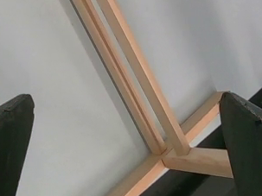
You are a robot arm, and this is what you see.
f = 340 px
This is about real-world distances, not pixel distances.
[INFO] the spot at pixel (207, 163) ↔ the spot at pixel (177, 92) distance: 12.4 cm
[INFO] the spot at pixel (249, 93) distance to camera: 51.1 cm
[INFO] distance camera to the spot at pixel (177, 92): 42.1 cm
[INFO] measured depth of the spot at pixel (182, 174): 41.7 cm
[INFO] foreground pick, the spot at pixel (168, 145) vs the spot at pixel (3, 93): the spot at pixel (3, 93)
[INFO] the spot at pixel (207, 163) depth estimate: 31.8 cm
[INFO] depth at the spot at pixel (251, 38): 53.0 cm
